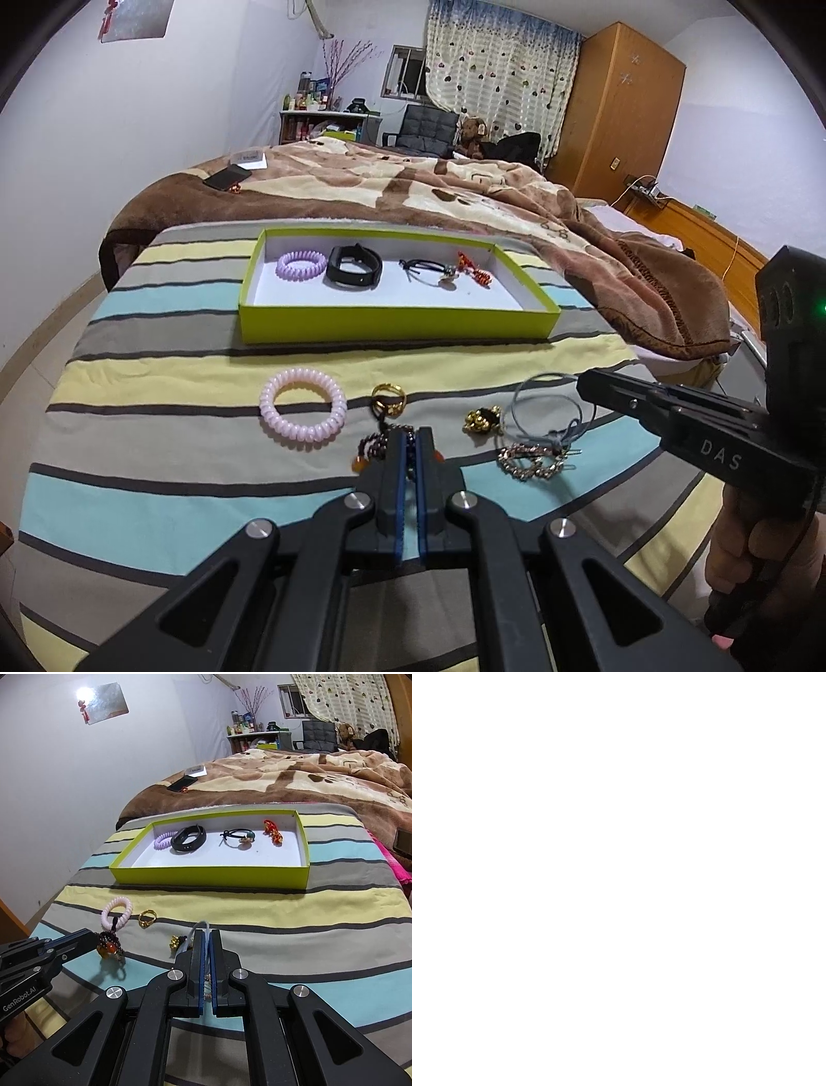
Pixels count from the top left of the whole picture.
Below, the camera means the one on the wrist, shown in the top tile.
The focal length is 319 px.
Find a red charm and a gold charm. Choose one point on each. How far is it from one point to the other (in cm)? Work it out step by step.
Red charm: pixel (474, 267), depth ~ 36.0 cm
Gold charm: pixel (479, 420), depth ~ 19.3 cm
Difference across the image ~ 14.7 cm
Depth difference = 36.0 - 19.3 = 16.7 cm
Total distance = sqrt(difference across the image**2 + depth difference**2) = sqrt(14.7**2 + 16.7**2) = 22.2 cm
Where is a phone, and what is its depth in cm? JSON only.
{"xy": [227, 178], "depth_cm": 65.5}
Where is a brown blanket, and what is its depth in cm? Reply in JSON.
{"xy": [413, 192], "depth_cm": 83.9}
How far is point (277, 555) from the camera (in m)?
0.06
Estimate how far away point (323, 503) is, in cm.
14.2
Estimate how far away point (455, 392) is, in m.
0.22
